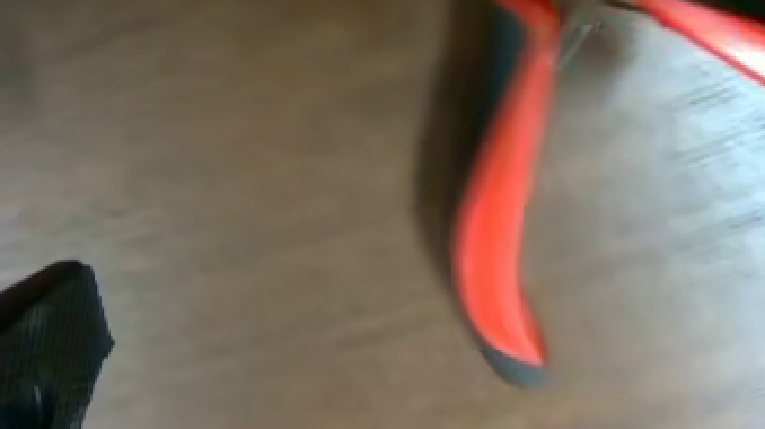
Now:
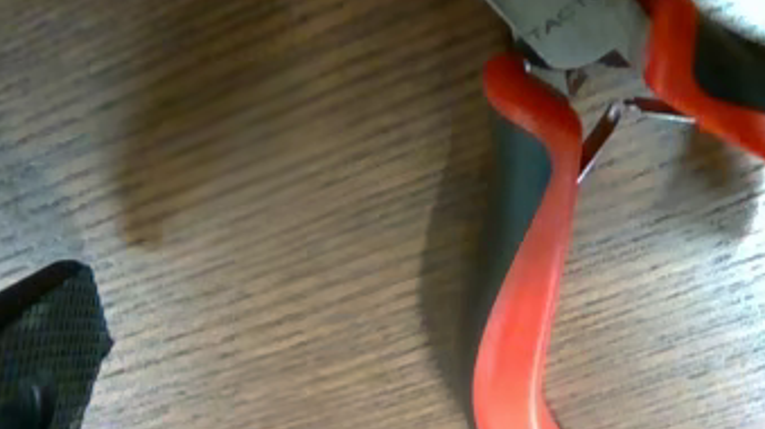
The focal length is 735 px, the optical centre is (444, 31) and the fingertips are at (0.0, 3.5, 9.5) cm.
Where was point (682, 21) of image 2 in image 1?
out of view
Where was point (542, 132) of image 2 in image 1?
[529, 23]
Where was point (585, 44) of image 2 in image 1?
out of view
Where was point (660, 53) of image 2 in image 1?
out of view
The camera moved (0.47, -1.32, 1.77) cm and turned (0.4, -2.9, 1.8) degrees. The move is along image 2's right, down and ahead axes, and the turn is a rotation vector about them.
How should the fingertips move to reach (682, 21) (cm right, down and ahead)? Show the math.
Same point in image 1: out of view, so can't triangulate
Estimated depth ≈ 8.0 cm
Right of the camera = (x - centre x) × depth / focal length = (682 - 444) × 8.0 / 735 = 2.6 cm
Down from the camera = (y - centre y) × depth / focal length = (21 - 31) × 8.0 / 735 = -0.1 cm
From the fingertips = (right, down, depth) - fingertips = (2.6, -0.1, 8.0) - (0.0, 3.5, 9.5) = (2.6, -3.6, -1.5) cm
Between the fingers? no
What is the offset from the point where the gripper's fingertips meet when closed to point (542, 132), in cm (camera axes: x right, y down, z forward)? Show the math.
Same point in image 1: (529, 23)
Lens distortion: small
Corrected for the turn = (529, 23) rotated by (-0.4, 2.9, -1.8) degrees = (567, 25)
Parallax in y = 25 - 132 = -107 px
Pixels from centre = 25 - 31 = -6 px
Depth = (focal length × move down - pixels from centre × move ahead) / parallax = (735 × (-1.32) - (-6) × 1.77) / (-107) = (-970.2 - (-10.62)) / (-107) = -959.58 / (-107) = 9.0 cm
Right of the camera = (x - centre x) × depth / focal length = (542 - 444) × 9.0 / 735 = 1.2 cm
Down from the camera = (y - centre y) × depth / focal length = (132 - 31) × 9.0 / 735 = 1.2 cm
From the fingertips = (right, down, depth) - fingertips = (1.2, 1.2, 9.0) - (0.0, 3.5, 9.5) = (1.2, -2.3, -0.5) cm
Between the fingers? no
